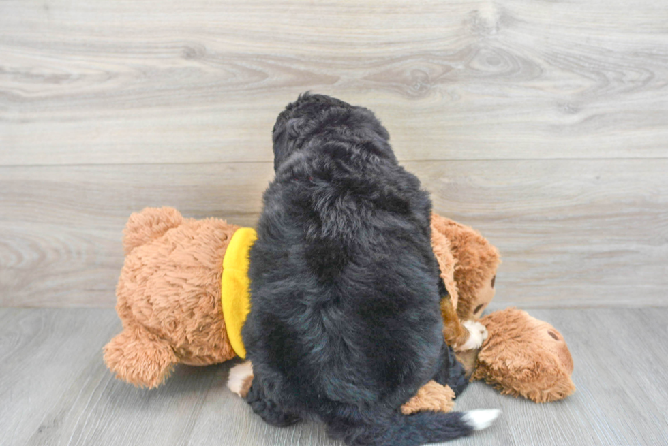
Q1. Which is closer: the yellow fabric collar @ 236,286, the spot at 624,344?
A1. the yellow fabric collar @ 236,286

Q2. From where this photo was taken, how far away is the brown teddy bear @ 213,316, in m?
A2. 0.642 metres

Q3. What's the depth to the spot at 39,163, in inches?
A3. 30.5 inches

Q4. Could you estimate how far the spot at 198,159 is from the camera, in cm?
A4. 76.1 centimetres

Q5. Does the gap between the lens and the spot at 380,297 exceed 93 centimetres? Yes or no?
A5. no

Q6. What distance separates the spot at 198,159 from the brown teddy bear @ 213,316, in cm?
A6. 20.6 centimetres

